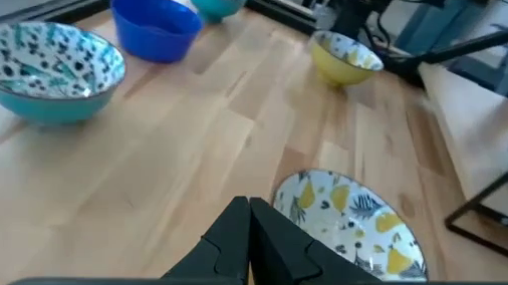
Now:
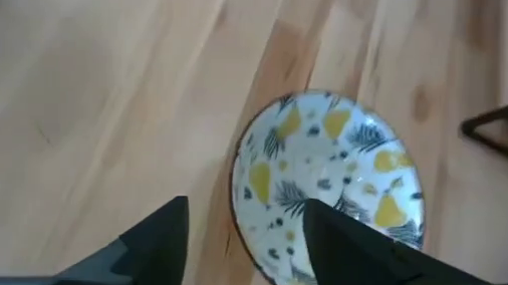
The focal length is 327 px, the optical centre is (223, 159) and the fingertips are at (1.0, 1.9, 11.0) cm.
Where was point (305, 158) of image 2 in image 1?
[322, 227]
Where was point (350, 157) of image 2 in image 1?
[356, 224]
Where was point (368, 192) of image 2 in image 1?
[377, 252]
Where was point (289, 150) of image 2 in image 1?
[309, 220]
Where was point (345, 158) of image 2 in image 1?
[353, 226]
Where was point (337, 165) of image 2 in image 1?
[348, 232]
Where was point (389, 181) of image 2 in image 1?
[390, 237]
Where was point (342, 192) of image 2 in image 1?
[356, 255]
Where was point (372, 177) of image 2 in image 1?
[377, 238]
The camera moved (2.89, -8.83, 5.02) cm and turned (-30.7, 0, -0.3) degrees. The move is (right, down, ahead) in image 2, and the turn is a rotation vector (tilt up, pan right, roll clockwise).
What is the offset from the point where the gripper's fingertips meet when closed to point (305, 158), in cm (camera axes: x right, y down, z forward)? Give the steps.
Same point in image 1: (322, 227)
Lens distortion: small
Corrected for the turn = (322, 227) rotated by (30.7, 0, 0.3) degrees = (326, 47)
Parallax in y = 47 - 158 = -111 px
Pixels from centre = 47 - 159 = -112 px
Depth = (focal length * move down - pixels from centre * move ahead) / parallax = (327 * (-8.83) - (-112) * 5.02) / (-111) = (-2887.41 - (-562.24)) / (-111) = -2325.17 / (-111) = 20.9 cm
Right of the camera = (x - centre x) * depth / focal length = (305 - 223) * 20.9 / 327 = 5.2 cm
Down from the camera = (y - centre y) * depth / focal length = (158 - 159) * 20.9 / 327 = -0.1 cm
From the fingertips = (right, down, depth) - fingertips = (5.2, -0.1, 20.9) - (1.0, 1.9, 11.0) = (4.2, -2.0, 9.9) cm
Between the fingers? no
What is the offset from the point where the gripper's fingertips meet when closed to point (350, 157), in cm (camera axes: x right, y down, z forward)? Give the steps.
Same point in image 1: (356, 224)
Lens distortion: small
Corrected for the turn = (356, 224) rotated by (30.7, 0, 0.3) degrees = (361, 44)
Parallax in y = 44 - 157 = -113 px
Pixels from centre = 44 - 159 = -115 px
Depth = (focal length * move down - pixels from centre * move ahead) / parallax = (327 * (-8.83) - (-115) * 5.02) / (-113) = (-2887.41 - (-577.3)) / (-113) = -2310.11 / (-113) = 20.4 cm
Right of the camera = (x - centre x) * depth / focal length = (350 - 223) * 20.4 / 327 = 7.9 cm
Down from the camera = (y - centre y) * depth / focal length = (157 - 159) * 20.4 / 327 = -0.1 cm
From the fingertips = (right, down, depth) - fingertips = (7.9, -0.1, 20.4) - (1.0, 1.9, 11.0) = (6.9, -2.0, 9.4) cm
Between the fingers? no
